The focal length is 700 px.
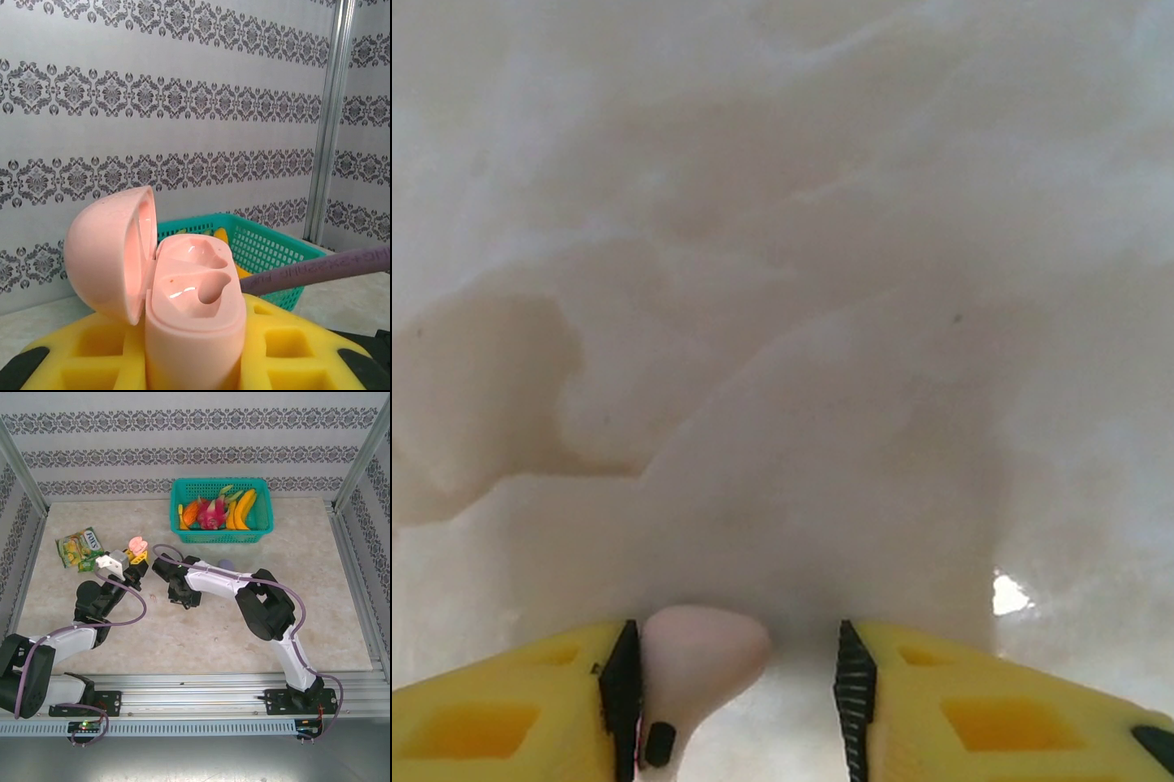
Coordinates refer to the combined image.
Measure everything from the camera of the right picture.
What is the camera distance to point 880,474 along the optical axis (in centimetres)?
8.8

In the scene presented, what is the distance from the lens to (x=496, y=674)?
7.2 centimetres

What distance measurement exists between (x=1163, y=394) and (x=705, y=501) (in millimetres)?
57

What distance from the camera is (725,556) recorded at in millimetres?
90

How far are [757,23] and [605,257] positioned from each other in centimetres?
3.1

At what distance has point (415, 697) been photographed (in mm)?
67

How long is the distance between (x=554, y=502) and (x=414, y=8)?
0.060 metres

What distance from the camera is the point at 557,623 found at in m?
0.092

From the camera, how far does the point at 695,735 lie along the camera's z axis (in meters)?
0.097

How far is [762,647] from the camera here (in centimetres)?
9.2

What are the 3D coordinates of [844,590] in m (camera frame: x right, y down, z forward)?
(0.008, 0.026, 0.092)

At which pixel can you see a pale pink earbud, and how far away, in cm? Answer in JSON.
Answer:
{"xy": [687, 665], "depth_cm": 8.9}

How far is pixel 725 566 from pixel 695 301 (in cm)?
3.5

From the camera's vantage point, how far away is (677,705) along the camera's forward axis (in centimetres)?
8.9

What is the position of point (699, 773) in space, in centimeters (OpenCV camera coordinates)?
(-1.2, 5.5, 9.8)
